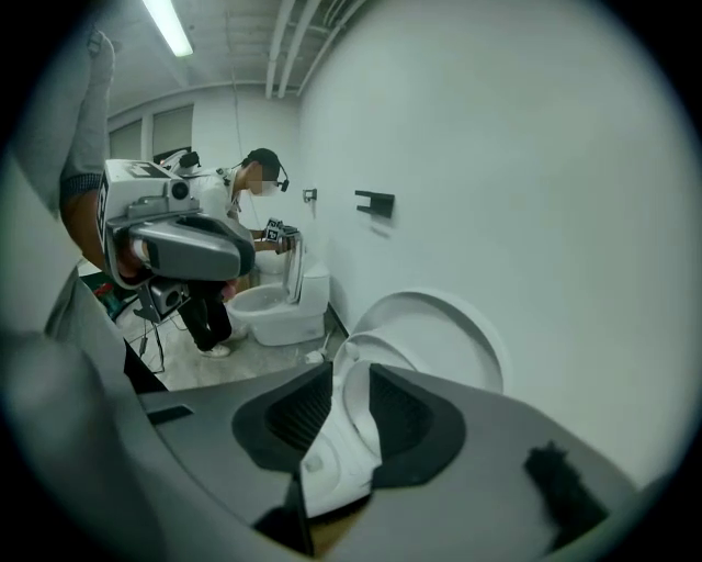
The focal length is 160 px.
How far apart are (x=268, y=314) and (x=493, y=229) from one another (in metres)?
1.123

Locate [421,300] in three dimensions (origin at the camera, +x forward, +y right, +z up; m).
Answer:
(0.277, 0.121, -0.034)

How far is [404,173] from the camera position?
53.0 centimetres

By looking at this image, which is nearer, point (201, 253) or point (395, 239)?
point (201, 253)

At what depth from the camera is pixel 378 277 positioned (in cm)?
78.5

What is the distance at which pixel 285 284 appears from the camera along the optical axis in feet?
3.582

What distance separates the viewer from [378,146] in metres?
0.602

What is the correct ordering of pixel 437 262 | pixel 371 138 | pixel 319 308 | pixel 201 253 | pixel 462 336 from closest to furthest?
pixel 201 253
pixel 462 336
pixel 437 262
pixel 371 138
pixel 319 308

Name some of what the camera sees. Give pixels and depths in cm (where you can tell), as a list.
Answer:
- lid (445, 329): 24.9 cm
- seat ring (353, 362)

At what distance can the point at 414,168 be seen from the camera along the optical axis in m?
0.485

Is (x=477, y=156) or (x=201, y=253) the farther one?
(x=477, y=156)

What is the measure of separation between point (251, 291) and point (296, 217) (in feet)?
5.090

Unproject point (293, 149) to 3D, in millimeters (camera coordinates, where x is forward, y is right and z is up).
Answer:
(1829, -813, 1785)

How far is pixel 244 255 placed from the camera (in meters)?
0.098

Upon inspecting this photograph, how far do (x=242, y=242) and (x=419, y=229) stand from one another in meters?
0.548

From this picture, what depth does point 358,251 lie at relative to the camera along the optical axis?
0.920 metres

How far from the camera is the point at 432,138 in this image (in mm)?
391

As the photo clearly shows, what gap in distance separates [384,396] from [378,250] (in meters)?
0.703
